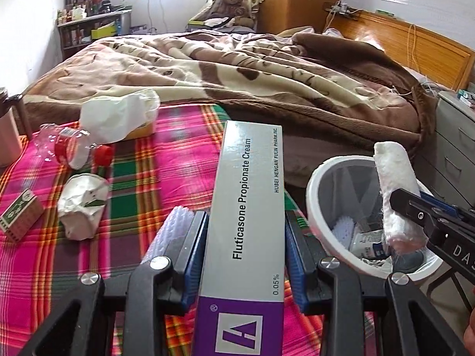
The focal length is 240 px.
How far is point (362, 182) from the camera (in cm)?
39.9
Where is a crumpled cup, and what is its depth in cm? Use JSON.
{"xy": [81, 205], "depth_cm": 21.8}
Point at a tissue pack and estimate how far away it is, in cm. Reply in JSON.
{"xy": [118, 116], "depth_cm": 34.7}
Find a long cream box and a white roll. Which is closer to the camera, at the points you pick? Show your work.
Long cream box: at (244, 226), depth ~ 10.2 cm
White roll: at (394, 167), depth ~ 17.5 cm
Compare the depths: 10.2 < 17.5
Closer to the camera: long cream box
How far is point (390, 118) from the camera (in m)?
0.73
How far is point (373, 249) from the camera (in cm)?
33.4
